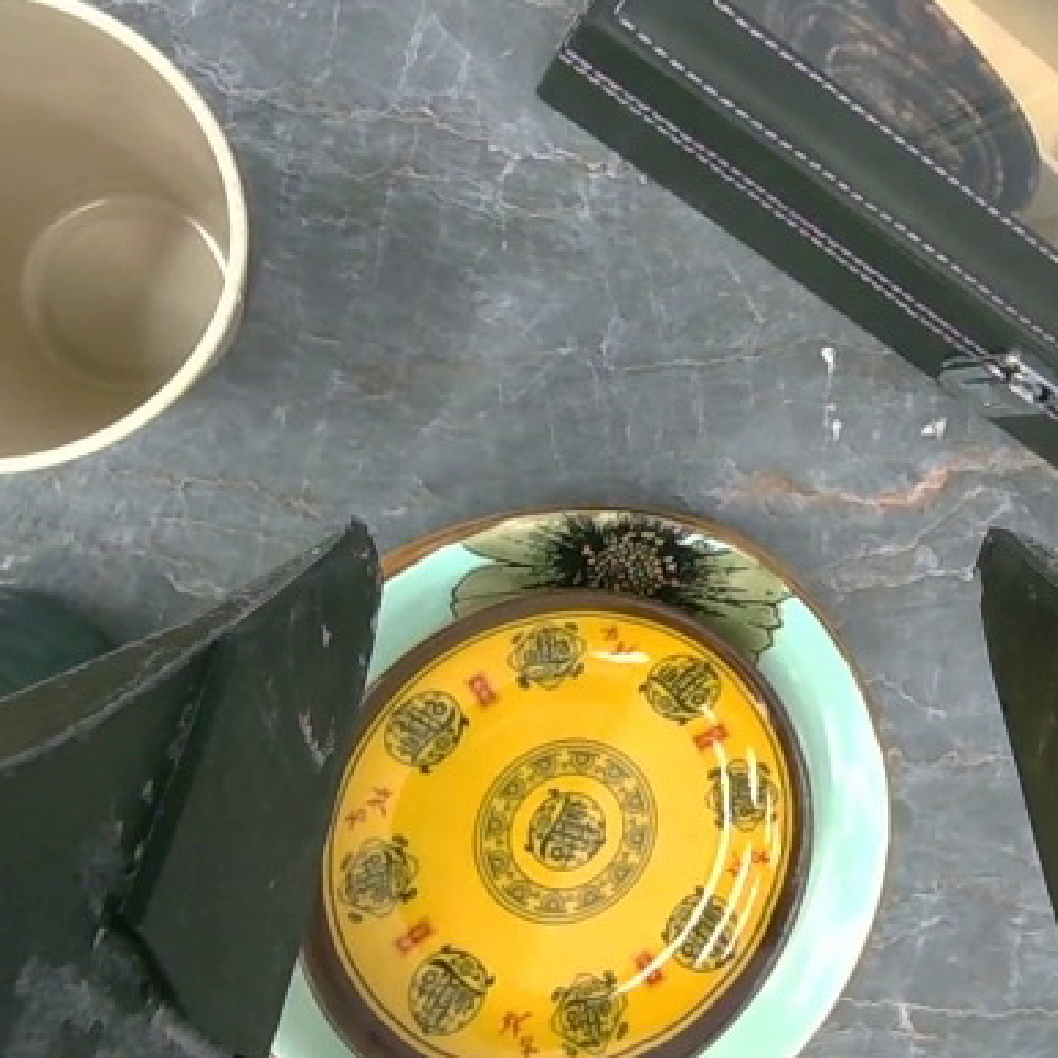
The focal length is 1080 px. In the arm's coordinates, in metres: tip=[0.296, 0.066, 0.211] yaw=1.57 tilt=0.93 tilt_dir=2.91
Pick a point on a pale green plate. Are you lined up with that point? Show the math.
Pale green plate: at (670, 557)
Where the gripper would land if it went straight down: (505, 494)
Error right in the image ≈ 0.045 m
Error up in the image ≈ -0.019 m
Image right, in the arm's axes = (cos(yaw), sin(yaw)) = (cos(1.57), sin(1.57)) = (0.001, 1.000)
Image up, in the arm's axes = (-sin(yaw), cos(yaw)) = (-1.000, 0.001)
Move = error right × image right + error up × image up = 0.045 × (0.001, 1.000) + (-0.019) × (-1.000, 0.001) = (0.019, 0.045) m
Target = tip + move = (0.296, 0.066) + (0.019, 0.045) = (0.315, 0.111) m
Distance to move = √(0.019² + 0.045²) = 0.049 m
Lined up (within 0.02 m)? 0.049 ≥ 0.02, so no
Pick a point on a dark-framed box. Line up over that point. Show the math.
Dark-framed box: at (894, 34)
Where the gripper would land if it went straight down: (505, 494)
Error right in the image ≈ 0.098 m
Error up in the image ≈ 0.128 m
Image right, in the arm's axes = (cos(yaw), sin(yaw)) = (cos(1.57), sin(1.57)) = (0.001, 1.000)
Image up, in the arm's axes = (-sin(yaw), cos(yaw)) = (-1.000, 0.001)
Move = error right × image right + error up × image up = 0.098 × (0.001, 1.000) + 0.128 × (-1.000, 0.001) = (-0.128, 0.098) m
Target = tip + move = (0.296, 0.066) + (-0.128, 0.098) = (0.168, 0.164) m
Distance to move = √((-0.128)² + 0.098²) = 0.161 m
Lined up already (within 0.02 m)? 0.161 ≥ 0.02, so no
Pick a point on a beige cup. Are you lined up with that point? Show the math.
Beige cup: at (34, 201)
Where the gripper would land if it went straight down: (505, 494)
Error right in the image ≈ -0.127 m
Error up in the image ≈ 0.081 m
Image right, in the arm's axes = (cos(yaw), sin(yaw)) = (cos(1.57), sin(1.57)) = (0.001, 1.000)
Image up, in the arm's axes = (-sin(yaw), cos(yaw)) = (-1.000, 0.001)
Move = error right × image right + error up × image up = -0.127 × (0.001, 1.000) + 0.081 × (-1.000, 0.001) = (-0.081, -0.127) m
Target = tip + move = (0.296, 0.066) + (-0.081, -0.127) = (0.215, -0.061) m
Distance to move = √((-0.081)² + (-0.127)²) = 0.151 m
Lined up (within 0.02 m)? 0.151 ≥ 0.02, so no
